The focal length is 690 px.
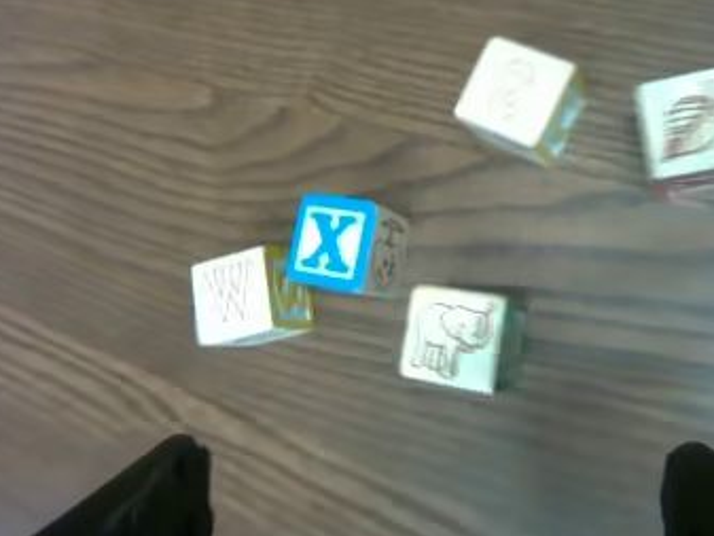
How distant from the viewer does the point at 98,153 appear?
329 mm

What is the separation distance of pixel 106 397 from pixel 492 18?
0.221 m

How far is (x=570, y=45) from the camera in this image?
0.236m

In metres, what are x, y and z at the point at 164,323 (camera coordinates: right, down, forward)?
(-0.078, 0.022, 0.300)

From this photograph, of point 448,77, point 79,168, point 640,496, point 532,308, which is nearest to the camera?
point 640,496

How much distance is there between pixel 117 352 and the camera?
0.308m

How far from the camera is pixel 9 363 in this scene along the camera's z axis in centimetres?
33.5

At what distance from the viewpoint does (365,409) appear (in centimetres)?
25.4

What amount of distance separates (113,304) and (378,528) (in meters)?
0.150

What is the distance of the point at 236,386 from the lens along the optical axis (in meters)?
0.280

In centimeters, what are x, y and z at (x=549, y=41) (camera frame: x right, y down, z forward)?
(7.0, -8.3, 23.9)

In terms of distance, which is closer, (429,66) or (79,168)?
(429,66)

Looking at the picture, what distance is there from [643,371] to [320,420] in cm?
11.7

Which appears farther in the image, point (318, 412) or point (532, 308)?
point (318, 412)

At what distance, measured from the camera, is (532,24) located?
0.243m

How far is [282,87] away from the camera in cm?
28.9

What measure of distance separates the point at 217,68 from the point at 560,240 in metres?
0.169

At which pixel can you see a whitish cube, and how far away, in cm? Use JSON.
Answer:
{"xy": [244, 295], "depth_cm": 24.7}
